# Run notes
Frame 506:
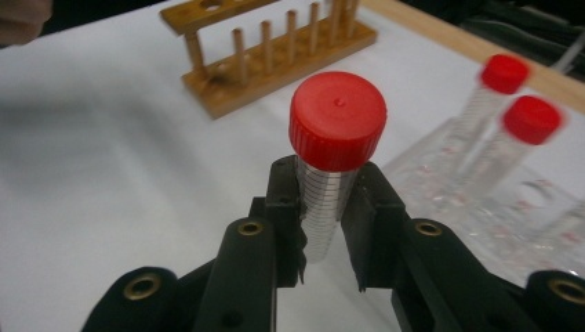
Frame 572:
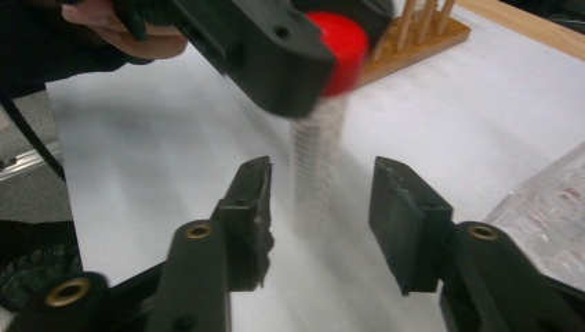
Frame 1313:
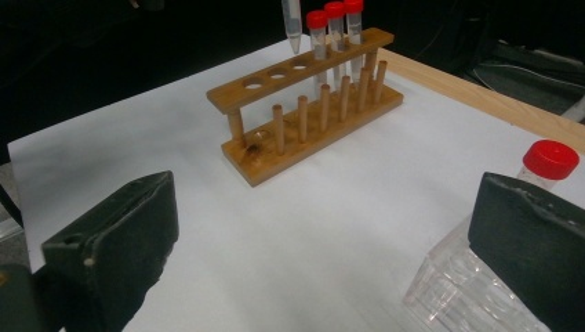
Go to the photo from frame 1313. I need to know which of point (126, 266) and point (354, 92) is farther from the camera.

Point (354, 92)

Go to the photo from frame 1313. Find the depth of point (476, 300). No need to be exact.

About 16 centimetres

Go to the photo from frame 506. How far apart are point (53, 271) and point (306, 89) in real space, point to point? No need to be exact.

About 24 centimetres

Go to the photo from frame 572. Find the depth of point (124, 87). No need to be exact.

About 32 centimetres

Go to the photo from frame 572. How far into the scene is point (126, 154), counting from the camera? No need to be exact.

About 27 centimetres

